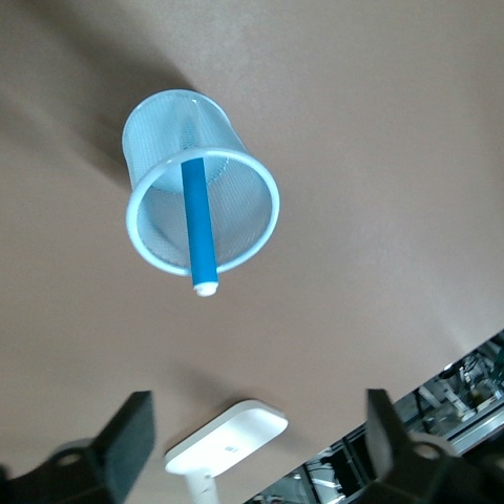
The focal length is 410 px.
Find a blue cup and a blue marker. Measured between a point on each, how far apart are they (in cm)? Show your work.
Blue cup: pixel (162, 131), depth ~ 24.2 cm
Blue marker: pixel (196, 227), depth ~ 24.9 cm
Offset across the image ~ 6.0 cm
Depth offset = 24.9 - 24.2 = 0.7 cm
Total distance = sqrt(offset across the image**2 + depth offset**2) = sqrt(6.0**2 + 0.7**2) = 6.0 cm
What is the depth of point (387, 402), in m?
0.135
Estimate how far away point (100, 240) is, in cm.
32.7
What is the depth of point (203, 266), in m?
0.245
